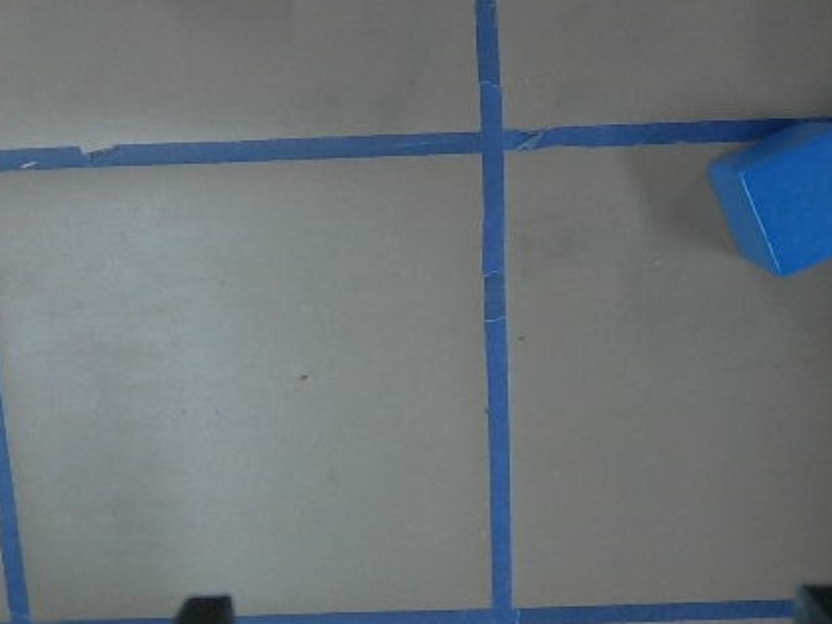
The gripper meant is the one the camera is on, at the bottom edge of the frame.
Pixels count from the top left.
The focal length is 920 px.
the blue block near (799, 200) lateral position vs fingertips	13.4 centimetres right
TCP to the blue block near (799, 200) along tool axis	22.4 centimetres
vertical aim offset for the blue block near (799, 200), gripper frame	6.6 centimetres up
